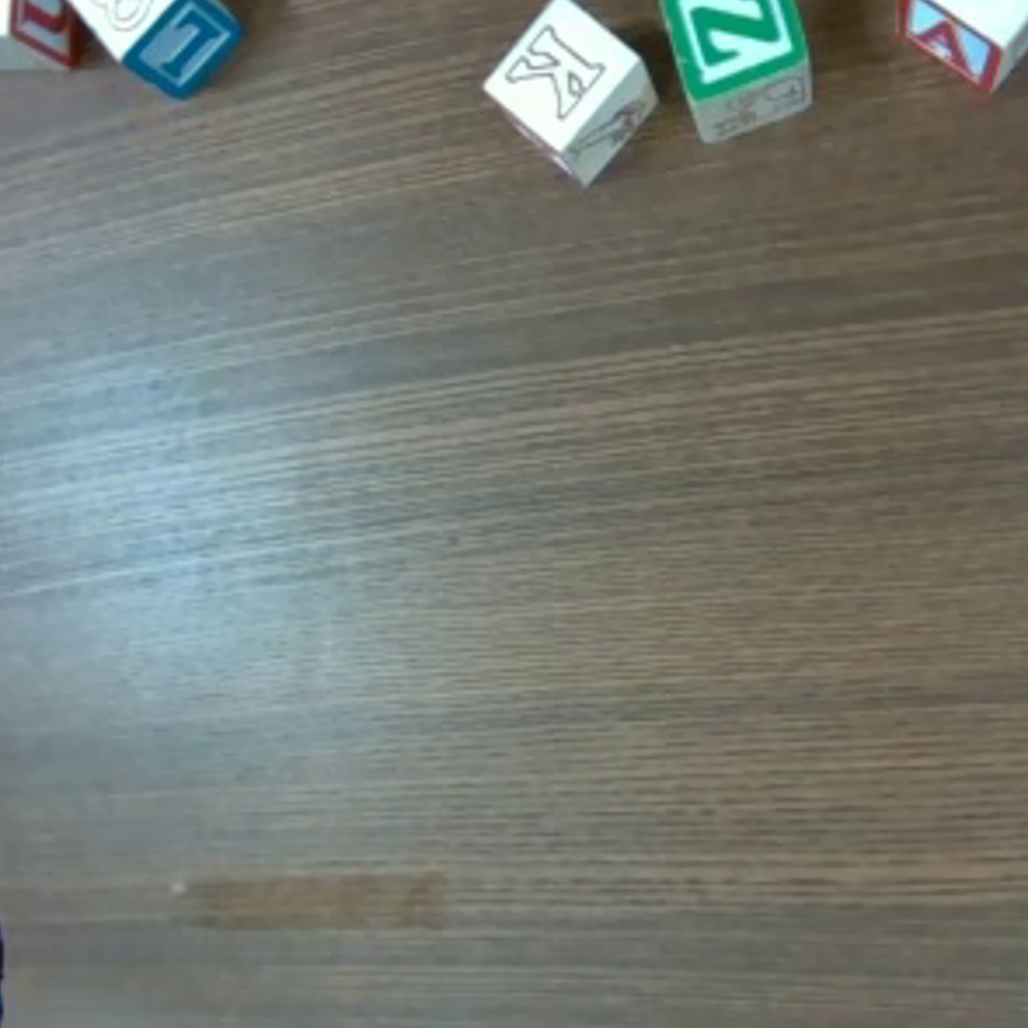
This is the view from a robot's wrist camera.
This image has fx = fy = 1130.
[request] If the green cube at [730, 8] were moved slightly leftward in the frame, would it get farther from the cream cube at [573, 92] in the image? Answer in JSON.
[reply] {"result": "no"}
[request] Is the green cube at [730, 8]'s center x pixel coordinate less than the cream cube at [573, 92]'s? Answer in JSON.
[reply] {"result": "no"}
